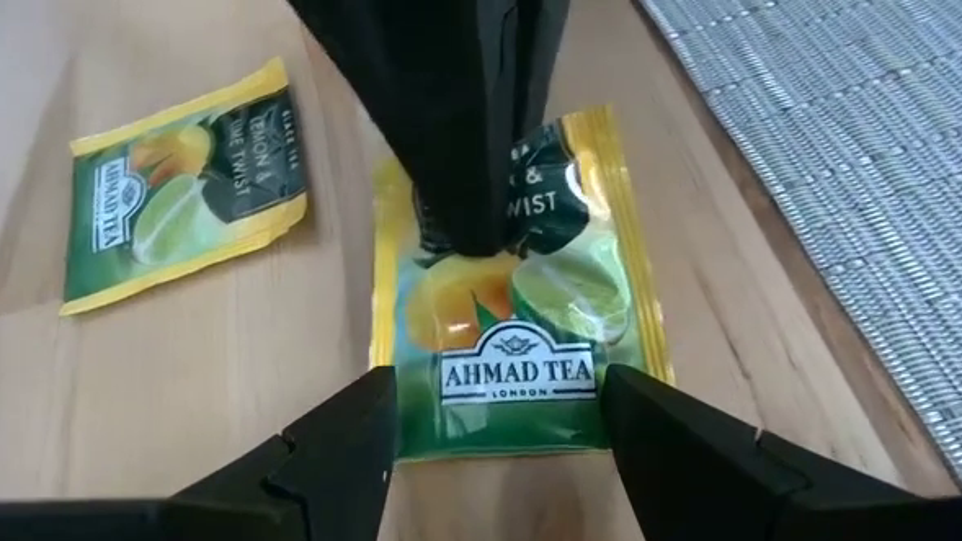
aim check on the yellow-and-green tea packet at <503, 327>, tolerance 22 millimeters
Yes.
